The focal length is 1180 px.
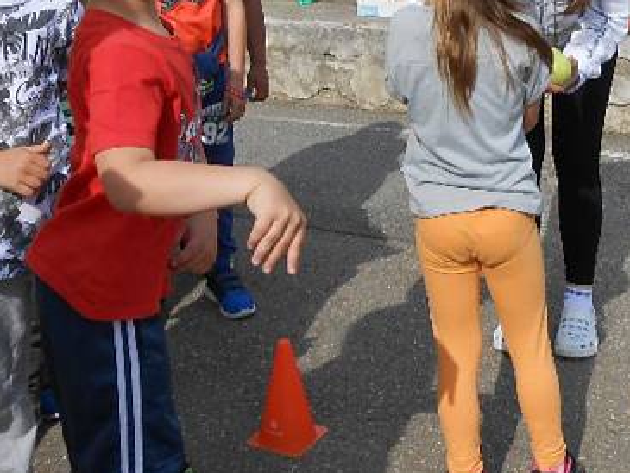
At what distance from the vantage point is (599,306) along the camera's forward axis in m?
4.38

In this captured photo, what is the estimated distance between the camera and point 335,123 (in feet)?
23.1

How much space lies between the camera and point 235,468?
3542 mm

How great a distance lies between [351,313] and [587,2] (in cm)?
159

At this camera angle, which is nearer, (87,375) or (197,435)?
(87,375)

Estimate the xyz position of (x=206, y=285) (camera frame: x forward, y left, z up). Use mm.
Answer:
(4689, 420, -189)

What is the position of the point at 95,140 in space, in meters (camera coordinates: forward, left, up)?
(2.15, 0.39, 0.17)

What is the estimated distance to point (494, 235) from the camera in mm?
2878

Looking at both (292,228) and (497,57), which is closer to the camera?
(292,228)

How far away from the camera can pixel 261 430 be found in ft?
12.0

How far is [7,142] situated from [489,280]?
122cm

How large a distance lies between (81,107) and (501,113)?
103cm

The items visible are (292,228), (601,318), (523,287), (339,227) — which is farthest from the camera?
(339,227)

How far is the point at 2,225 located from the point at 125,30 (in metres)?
0.80

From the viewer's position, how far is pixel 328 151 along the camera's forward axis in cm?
652

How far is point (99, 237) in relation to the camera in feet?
7.83

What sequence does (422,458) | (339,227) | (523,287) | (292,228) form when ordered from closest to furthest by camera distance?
1. (292,228)
2. (523,287)
3. (422,458)
4. (339,227)

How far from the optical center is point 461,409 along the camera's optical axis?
3085 millimetres

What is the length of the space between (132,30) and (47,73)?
2.14ft

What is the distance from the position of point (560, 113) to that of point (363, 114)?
346 centimetres

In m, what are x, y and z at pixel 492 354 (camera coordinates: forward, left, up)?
(4.09, -0.62, -0.41)

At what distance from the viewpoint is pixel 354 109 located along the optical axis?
24.1 feet

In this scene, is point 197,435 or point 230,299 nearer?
point 197,435
